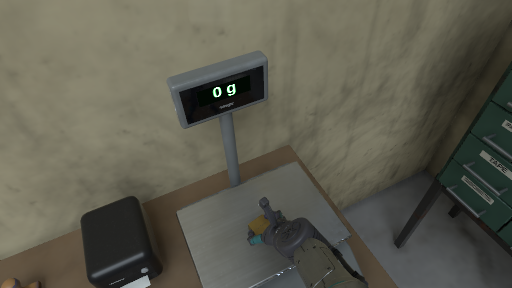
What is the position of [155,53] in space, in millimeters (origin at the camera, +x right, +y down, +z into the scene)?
(-208, -187, 657)

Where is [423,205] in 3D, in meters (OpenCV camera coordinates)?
(0.677, 0.249, 1.282)

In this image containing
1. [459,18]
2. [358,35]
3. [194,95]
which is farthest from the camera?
[459,18]

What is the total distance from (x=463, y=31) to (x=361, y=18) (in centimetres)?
50.9

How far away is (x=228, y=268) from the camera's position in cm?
62.6

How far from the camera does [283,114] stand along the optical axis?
0.969m

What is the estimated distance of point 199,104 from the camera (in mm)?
556

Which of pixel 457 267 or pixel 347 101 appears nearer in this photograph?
pixel 347 101

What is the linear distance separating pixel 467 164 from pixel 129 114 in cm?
98.1

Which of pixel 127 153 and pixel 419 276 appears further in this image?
pixel 419 276

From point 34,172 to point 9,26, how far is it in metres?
0.340

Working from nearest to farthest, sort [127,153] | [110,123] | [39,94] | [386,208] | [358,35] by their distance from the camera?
[39,94]
[110,123]
[127,153]
[358,35]
[386,208]

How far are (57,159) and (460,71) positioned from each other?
143.2 centimetres

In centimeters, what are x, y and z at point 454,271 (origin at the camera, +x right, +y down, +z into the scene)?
(92.5, 59.4, 147.9)

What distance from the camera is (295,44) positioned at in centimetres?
80.6

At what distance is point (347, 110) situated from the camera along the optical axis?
1.108 m

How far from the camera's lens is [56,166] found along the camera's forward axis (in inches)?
28.83

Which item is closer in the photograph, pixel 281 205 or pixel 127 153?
pixel 281 205

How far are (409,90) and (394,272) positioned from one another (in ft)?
2.808

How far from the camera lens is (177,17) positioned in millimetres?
627

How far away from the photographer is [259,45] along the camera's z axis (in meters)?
0.759

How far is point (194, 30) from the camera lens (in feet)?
2.169

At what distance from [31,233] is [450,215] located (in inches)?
71.50
